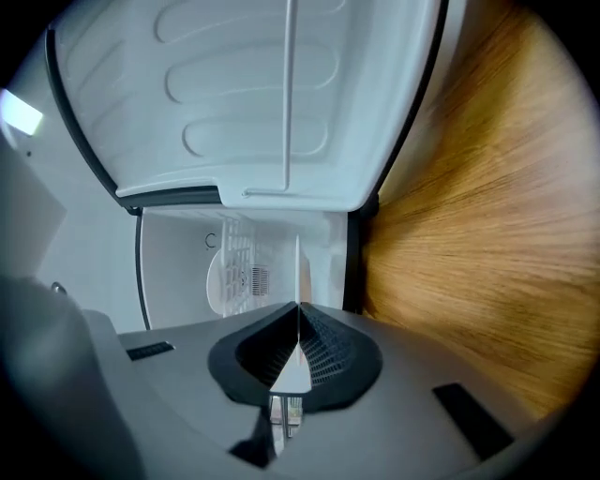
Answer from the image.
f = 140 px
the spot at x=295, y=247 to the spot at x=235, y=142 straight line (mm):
340
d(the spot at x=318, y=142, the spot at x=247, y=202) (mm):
86
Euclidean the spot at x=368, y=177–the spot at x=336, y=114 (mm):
63
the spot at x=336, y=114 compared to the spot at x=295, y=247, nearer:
spot at x=336, y=114
